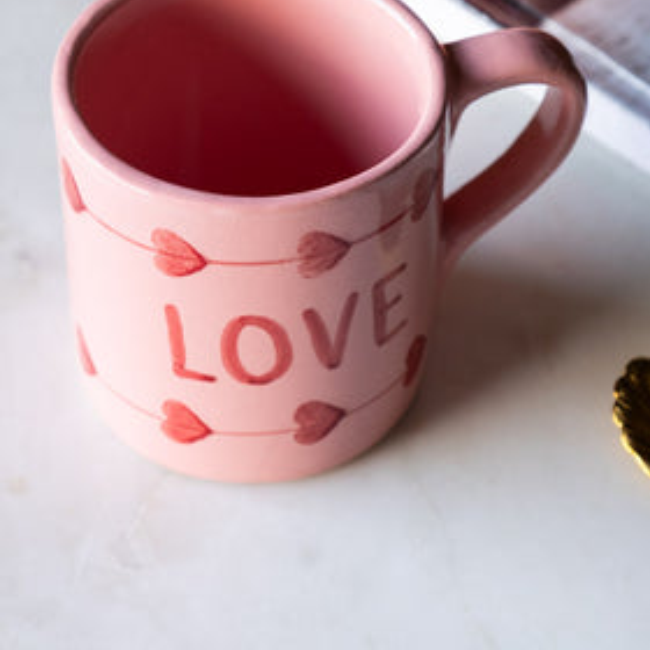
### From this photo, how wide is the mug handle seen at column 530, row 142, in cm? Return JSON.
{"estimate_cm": 3.1}

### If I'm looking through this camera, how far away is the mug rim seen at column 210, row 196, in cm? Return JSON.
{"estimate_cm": 56.8}

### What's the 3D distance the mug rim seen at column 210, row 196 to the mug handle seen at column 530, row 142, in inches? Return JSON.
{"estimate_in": 4.1}

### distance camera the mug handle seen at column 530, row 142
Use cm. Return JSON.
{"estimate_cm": 64.2}

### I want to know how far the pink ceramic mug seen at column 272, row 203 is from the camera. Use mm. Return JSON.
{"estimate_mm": 565}

